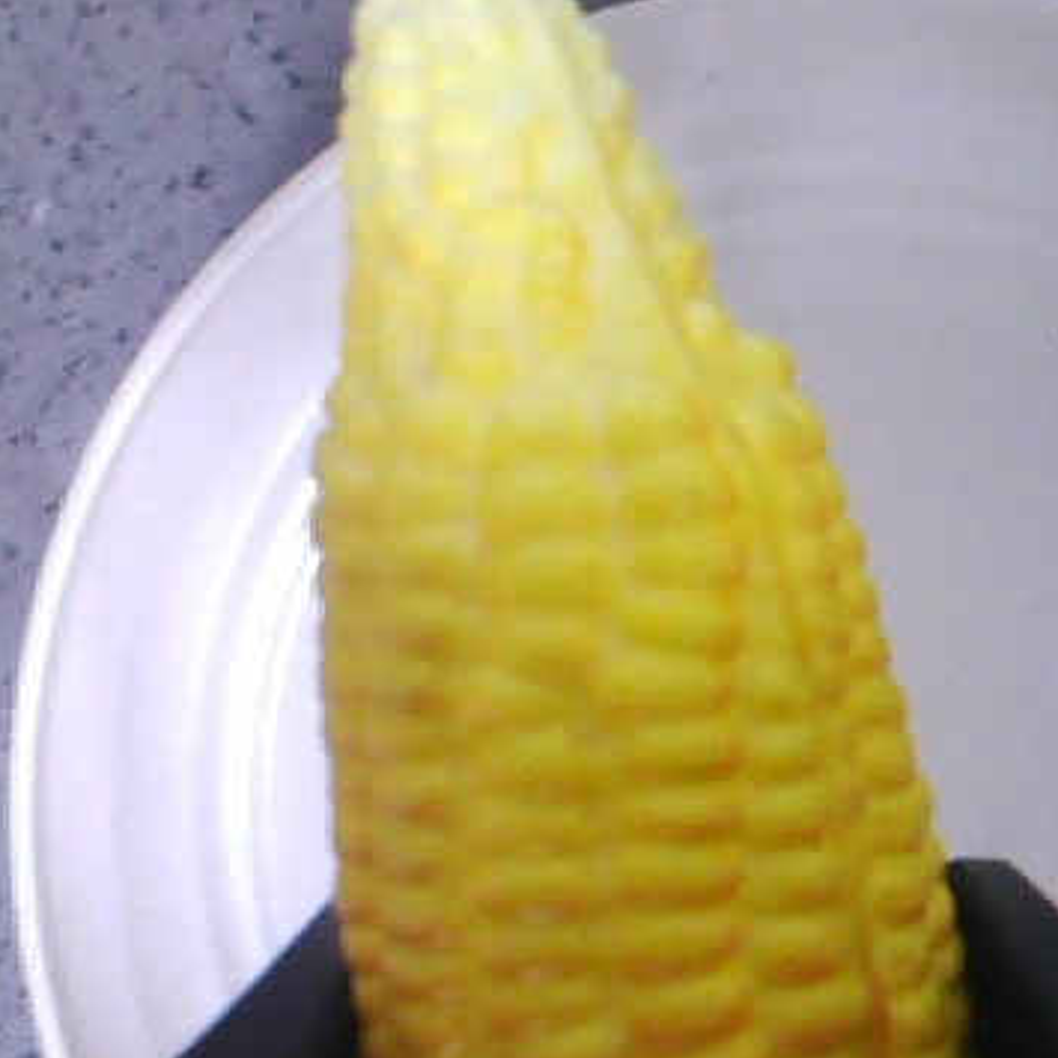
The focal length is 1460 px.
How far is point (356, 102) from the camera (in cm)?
9.7
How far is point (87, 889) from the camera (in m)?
0.192
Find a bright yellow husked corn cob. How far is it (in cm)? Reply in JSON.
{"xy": [651, 931], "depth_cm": 8.7}
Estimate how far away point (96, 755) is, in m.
0.189
